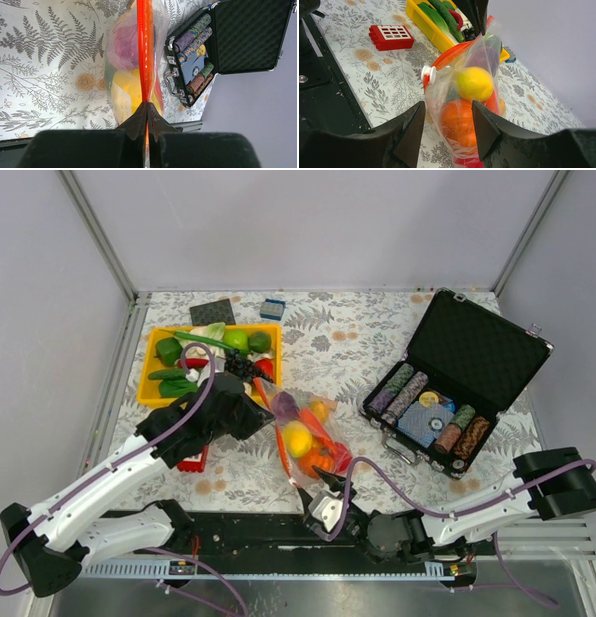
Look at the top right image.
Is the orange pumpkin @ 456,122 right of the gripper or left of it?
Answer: Right.
